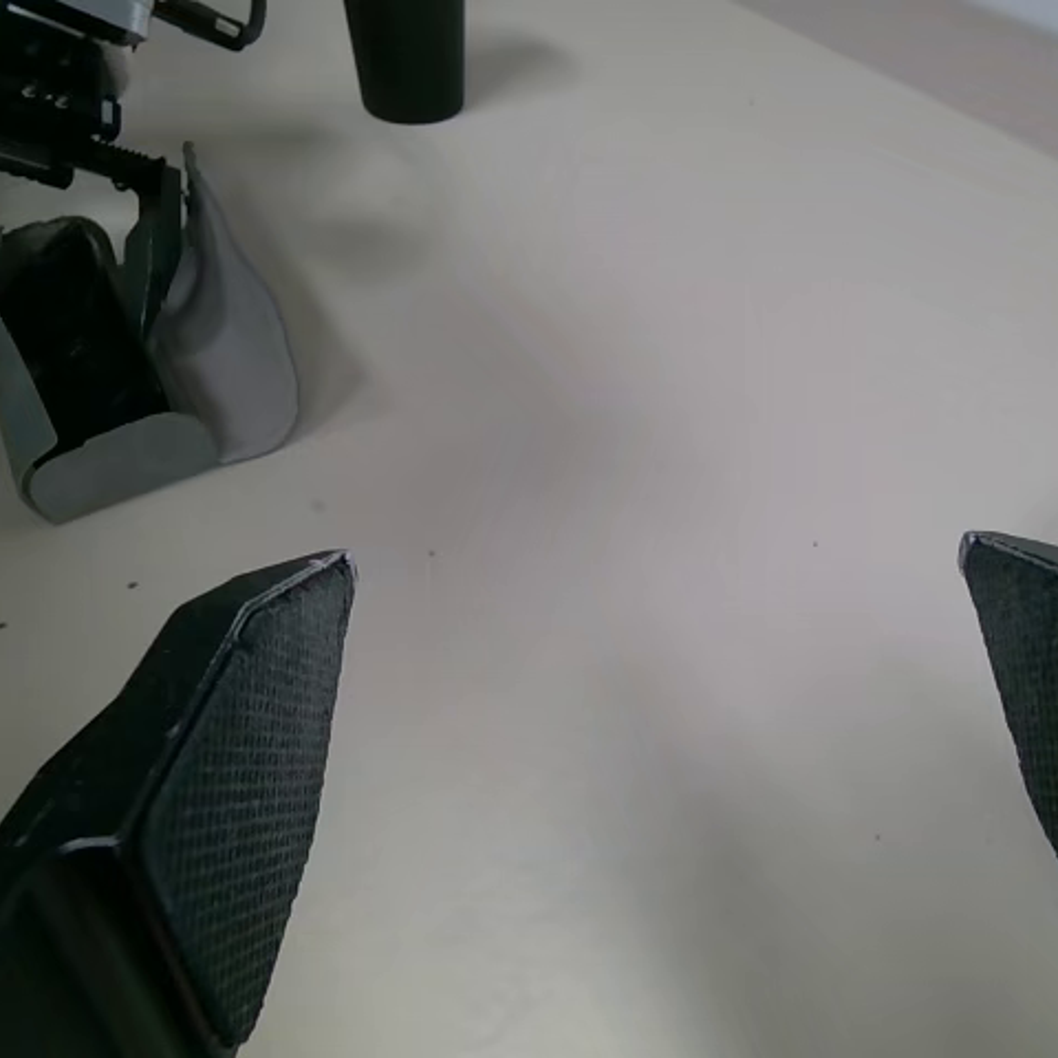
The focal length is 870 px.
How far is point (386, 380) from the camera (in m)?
0.34
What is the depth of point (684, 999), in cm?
19.4
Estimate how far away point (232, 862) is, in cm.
6.7
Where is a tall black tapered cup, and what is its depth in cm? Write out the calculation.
Pixel: (411, 42)
Edge pixels: (355, 61), (463, 61)
Size in pixels = 463 - 355 = 108 px
Actual size ≈ 6.2 cm
Depth = focal length · actual size / size in pixels = 870 · 6.2 / 108 = 49.9 cm
